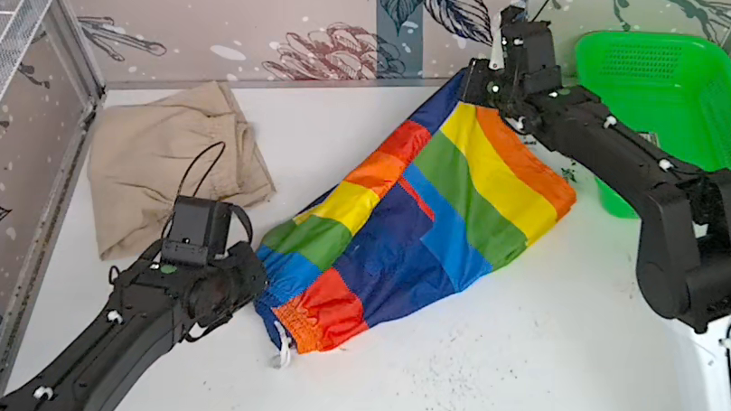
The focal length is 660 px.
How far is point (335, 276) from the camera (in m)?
0.928
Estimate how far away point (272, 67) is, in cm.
126.9
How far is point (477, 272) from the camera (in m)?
0.947
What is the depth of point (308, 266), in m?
0.890
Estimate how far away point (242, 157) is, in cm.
112.1
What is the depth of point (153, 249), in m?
0.693
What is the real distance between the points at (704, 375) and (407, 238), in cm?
44.2
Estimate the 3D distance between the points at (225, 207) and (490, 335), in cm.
43.1
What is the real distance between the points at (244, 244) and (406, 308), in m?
0.251
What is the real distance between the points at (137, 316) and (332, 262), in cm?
36.9
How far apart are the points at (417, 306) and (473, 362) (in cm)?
10.7
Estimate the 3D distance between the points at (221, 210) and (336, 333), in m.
0.275
